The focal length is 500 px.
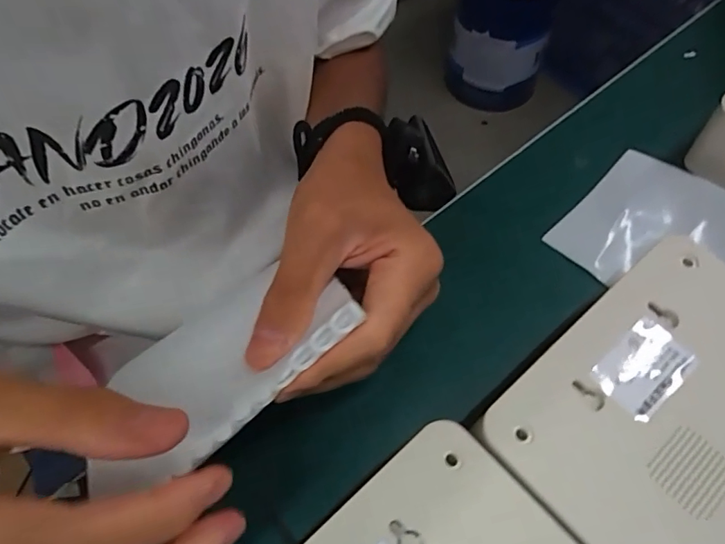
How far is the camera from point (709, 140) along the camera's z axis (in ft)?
0.95

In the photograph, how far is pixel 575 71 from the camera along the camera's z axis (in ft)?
3.92

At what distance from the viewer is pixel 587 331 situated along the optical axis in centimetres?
20.7

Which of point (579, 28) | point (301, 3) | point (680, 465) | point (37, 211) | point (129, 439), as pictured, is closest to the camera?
point (129, 439)

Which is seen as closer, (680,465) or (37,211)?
(680,465)

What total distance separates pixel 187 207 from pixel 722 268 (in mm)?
301

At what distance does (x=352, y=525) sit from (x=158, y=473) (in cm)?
7.4

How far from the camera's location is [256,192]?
0.39 metres

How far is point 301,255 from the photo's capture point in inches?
8.15

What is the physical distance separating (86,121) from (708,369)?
0.29 metres

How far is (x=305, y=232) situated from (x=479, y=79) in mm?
1137

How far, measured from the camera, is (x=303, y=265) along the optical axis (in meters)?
0.20

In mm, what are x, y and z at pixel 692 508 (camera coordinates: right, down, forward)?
(122, 87, 171)

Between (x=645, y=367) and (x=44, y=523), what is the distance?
213mm

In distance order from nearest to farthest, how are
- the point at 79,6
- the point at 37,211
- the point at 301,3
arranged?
1. the point at 79,6
2. the point at 37,211
3. the point at 301,3

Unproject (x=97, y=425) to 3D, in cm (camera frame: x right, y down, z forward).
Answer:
(-7.9, 4.7, 15.2)

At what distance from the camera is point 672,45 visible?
0.37 metres

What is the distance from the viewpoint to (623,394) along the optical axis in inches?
7.67

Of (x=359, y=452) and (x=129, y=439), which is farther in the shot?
(x=359, y=452)

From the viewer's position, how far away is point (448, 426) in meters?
0.19

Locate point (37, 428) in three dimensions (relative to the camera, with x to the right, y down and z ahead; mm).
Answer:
(-95, 47, 150)

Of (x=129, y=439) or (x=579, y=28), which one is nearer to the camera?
(x=129, y=439)

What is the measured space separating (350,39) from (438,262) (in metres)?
0.23
